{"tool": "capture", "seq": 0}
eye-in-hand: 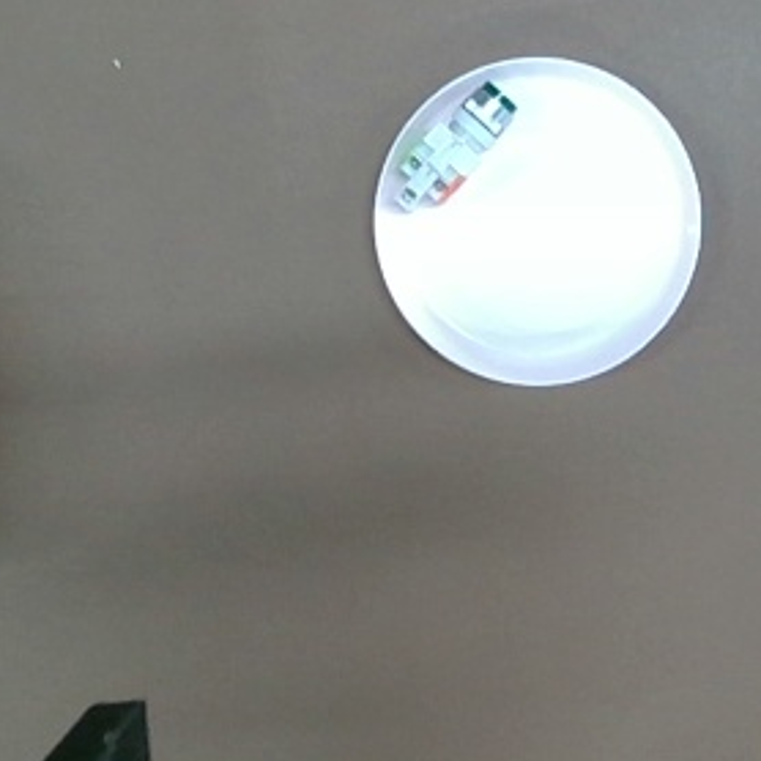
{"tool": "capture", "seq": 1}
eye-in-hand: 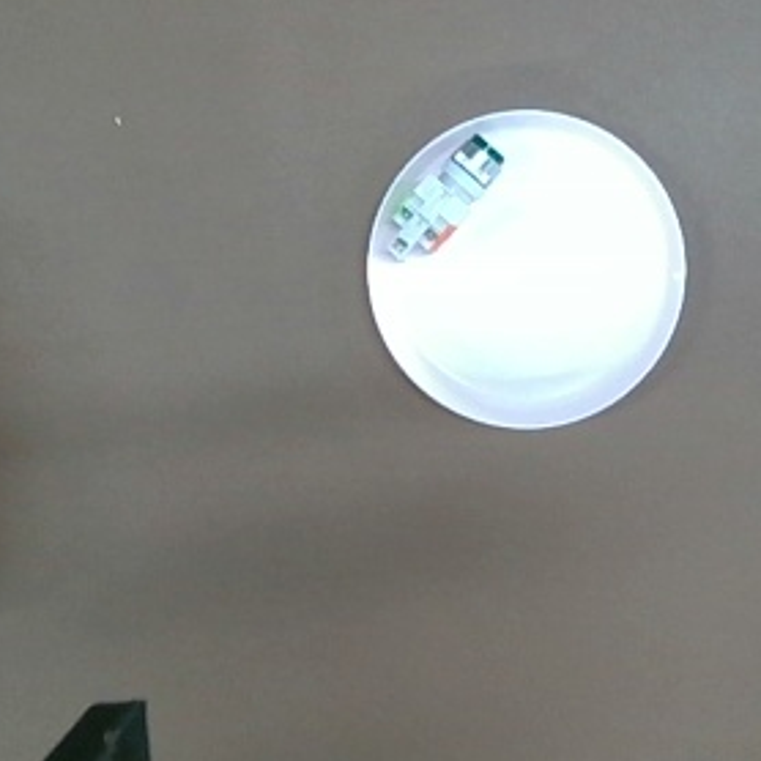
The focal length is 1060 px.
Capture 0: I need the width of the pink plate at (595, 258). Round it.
Something like 19 centimetres.
